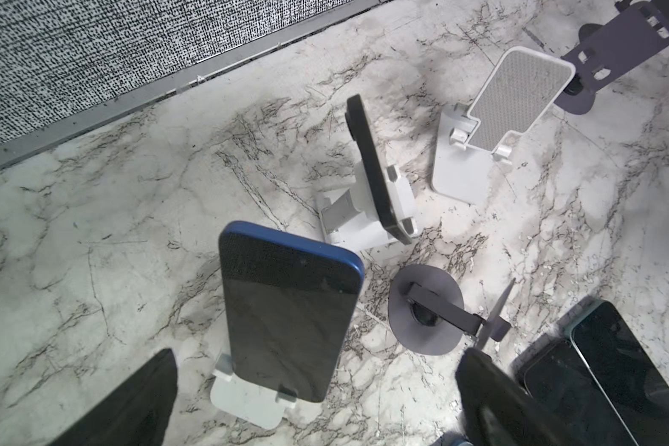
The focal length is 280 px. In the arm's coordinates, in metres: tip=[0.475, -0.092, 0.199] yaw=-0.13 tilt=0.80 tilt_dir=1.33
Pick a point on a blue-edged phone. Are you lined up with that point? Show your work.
Blue-edged phone: pixel (284, 316)
Going straight down, the gripper lands at: (298, 342)
Offset right in the image: about -0.009 m
Offset up in the image: about 0.013 m
Image right, in the arm's axes = (cos(yaw), sin(yaw)) = (cos(-0.13), sin(-0.13)) = (0.992, -0.130)
Image up, in the arm's axes = (-sin(yaw), cos(yaw)) = (0.130, 0.992)
Move = offset right * image right + offset up * image up = -0.009 * (0.992, -0.130) + 0.013 * (0.130, 0.992) = (-0.007, 0.014) m
New position = tip + move = (0.475, -0.092) + (-0.007, 0.014) = (0.468, -0.078) m
Distance to move = sqrt((-0.007)^2 + 0.014^2) = 0.016 m
Lined up (within 0.02 m)? 0.016 < 0.02, so yes
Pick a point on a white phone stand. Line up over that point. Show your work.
White phone stand: pixel (245, 400)
Going straight down, the gripper lands at: (298, 342)
Offset right in the image: about -0.039 m
Offset up in the image: about -0.054 m
Image right, in the arm's axes = (cos(yaw), sin(yaw)) = (cos(-0.13), sin(-0.13)) = (0.992, -0.130)
Image up, in the arm's axes = (-sin(yaw), cos(yaw)) = (0.130, 0.992)
Move = offset right * image right + offset up * image up = -0.039 * (0.992, -0.130) + (-0.054) * (0.130, 0.992) = (-0.046, -0.048) m
New position = tip + move = (0.475, -0.092) + (-0.046, -0.048) = (0.429, -0.140) m
Distance to move = sqrt((-0.046)^2 + (-0.048)^2) = 0.066 m
Lined up to begin with (within 0.02 m)? 0.066 >= 0.02, so no
